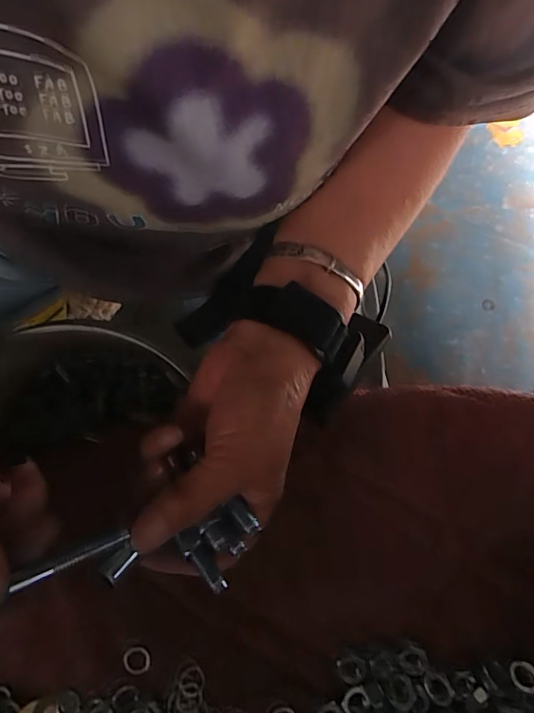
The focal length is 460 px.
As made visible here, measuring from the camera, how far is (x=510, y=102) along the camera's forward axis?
0.225 m

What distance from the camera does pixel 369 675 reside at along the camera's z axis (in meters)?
0.267

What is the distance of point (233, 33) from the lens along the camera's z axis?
155mm

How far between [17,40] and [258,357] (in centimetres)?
15.9

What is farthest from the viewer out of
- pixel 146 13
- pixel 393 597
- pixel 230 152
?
pixel 393 597

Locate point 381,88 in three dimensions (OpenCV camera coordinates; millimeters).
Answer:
(48, -114, 185)

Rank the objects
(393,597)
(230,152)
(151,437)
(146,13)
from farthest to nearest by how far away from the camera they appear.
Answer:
(393,597) → (151,437) → (230,152) → (146,13)

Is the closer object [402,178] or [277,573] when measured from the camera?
[402,178]

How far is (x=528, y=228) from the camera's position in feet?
2.704

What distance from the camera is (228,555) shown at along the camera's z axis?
232 millimetres

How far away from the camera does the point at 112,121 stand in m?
0.181

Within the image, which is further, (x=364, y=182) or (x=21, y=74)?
(x=364, y=182)

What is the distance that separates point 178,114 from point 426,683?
1.036ft

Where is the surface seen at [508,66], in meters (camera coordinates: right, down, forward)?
(0.115, -0.138, 0.206)

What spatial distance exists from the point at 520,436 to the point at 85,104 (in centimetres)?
29.6

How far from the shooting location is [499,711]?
263mm

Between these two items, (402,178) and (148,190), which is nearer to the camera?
(148,190)

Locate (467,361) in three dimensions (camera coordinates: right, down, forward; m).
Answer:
(0.355, 0.007, 0.809)

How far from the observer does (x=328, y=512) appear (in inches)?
10.97

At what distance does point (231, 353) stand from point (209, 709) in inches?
7.58

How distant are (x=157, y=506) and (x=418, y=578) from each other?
155 mm

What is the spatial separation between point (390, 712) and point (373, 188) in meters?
0.287

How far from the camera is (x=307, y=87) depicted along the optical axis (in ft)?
0.595
